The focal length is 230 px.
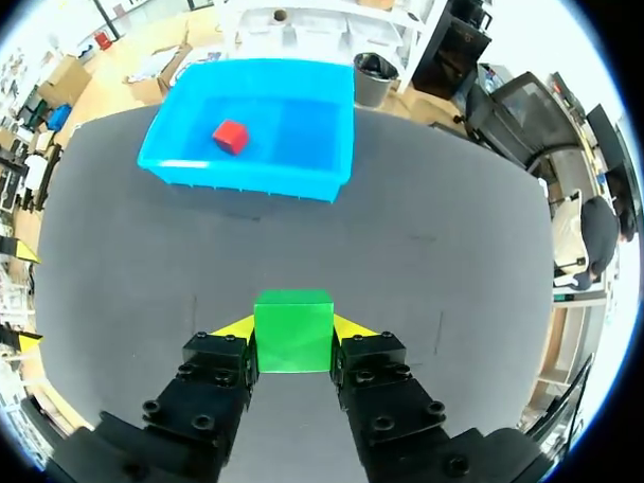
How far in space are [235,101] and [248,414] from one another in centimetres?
42.0

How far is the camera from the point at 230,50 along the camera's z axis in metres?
0.901

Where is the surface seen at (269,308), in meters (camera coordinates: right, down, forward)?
(-0.022, 0.029, 0.093)

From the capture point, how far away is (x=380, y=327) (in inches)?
9.15

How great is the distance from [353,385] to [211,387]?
49mm

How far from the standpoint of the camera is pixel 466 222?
264 millimetres

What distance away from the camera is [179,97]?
0.661 ft

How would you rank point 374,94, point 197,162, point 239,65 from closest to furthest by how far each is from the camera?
point 197,162 < point 239,65 < point 374,94

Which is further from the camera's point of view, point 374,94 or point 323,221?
point 374,94

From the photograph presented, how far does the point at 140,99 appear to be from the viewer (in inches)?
34.20

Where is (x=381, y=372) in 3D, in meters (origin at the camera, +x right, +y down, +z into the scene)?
(0.024, 0.050, 0.073)

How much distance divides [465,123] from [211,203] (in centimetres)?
111.8

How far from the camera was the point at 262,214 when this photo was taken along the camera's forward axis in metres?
0.241

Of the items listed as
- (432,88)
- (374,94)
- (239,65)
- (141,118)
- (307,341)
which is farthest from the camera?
(432,88)

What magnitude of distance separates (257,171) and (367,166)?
0.143 m

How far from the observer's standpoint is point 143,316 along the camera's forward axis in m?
0.205

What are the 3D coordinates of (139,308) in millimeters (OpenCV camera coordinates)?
(-229, 89, 205)

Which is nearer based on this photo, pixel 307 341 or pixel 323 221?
pixel 307 341

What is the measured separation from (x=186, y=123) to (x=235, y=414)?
0.327 meters

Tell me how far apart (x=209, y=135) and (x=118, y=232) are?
0.191 m

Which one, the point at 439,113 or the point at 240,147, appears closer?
the point at 240,147

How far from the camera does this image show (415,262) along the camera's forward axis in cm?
24.8

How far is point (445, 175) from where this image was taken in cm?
27.3
